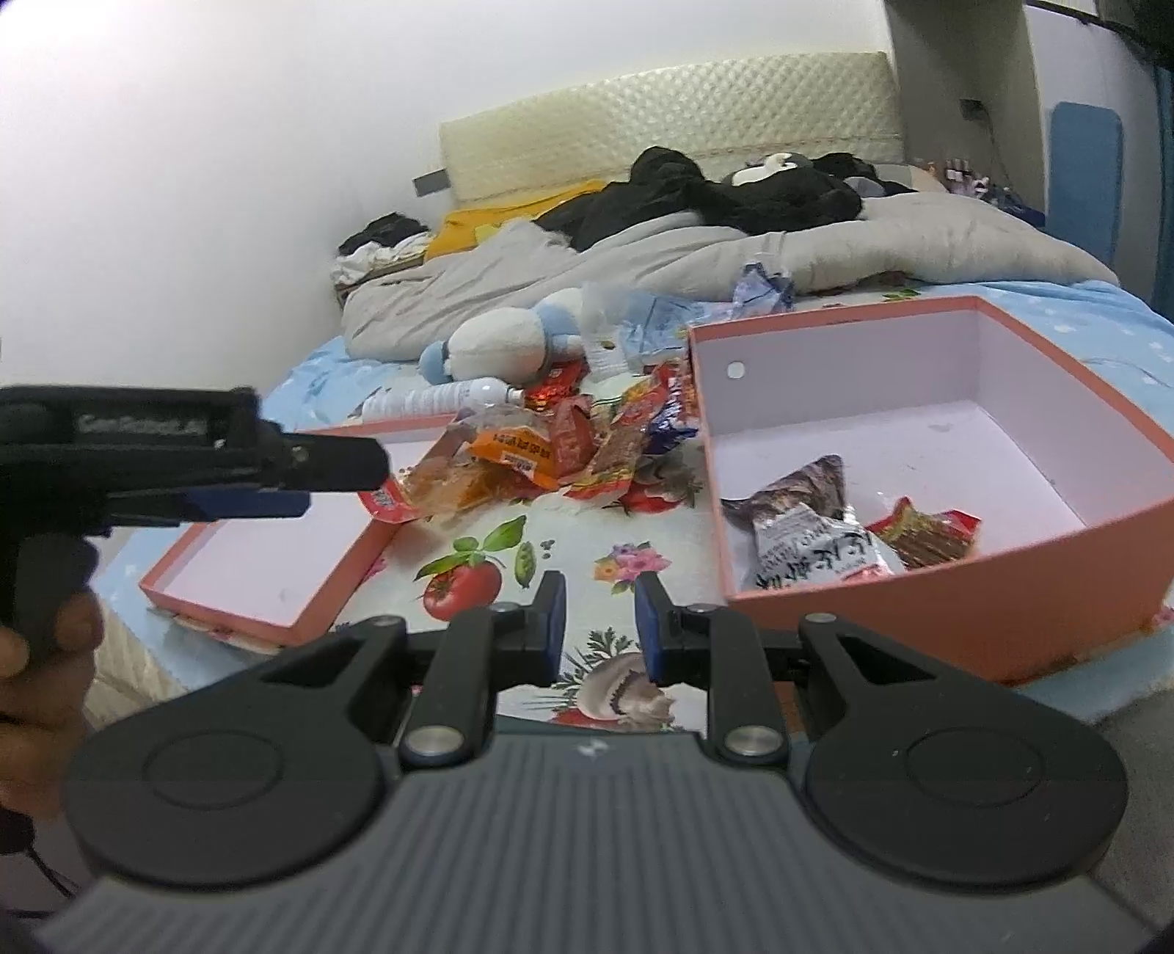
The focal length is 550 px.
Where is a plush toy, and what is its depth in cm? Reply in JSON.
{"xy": [515, 346], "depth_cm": 67.7}
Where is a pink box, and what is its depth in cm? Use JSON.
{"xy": [943, 402], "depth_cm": 49.1}
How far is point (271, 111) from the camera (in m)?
1.520
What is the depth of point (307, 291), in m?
1.807
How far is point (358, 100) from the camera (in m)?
1.904
